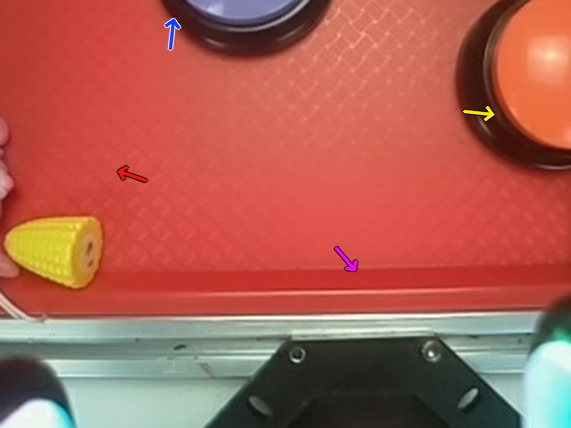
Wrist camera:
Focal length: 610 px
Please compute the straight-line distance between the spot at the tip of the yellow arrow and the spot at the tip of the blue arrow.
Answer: 15.6 centimetres
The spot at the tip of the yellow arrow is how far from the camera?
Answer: 26.4 centimetres
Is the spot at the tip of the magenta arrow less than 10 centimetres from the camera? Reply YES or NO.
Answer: NO
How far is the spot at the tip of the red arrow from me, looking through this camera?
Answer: 28.8 centimetres
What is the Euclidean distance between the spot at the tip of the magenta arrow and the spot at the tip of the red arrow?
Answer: 12.0 centimetres
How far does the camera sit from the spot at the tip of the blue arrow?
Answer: 28.7 centimetres
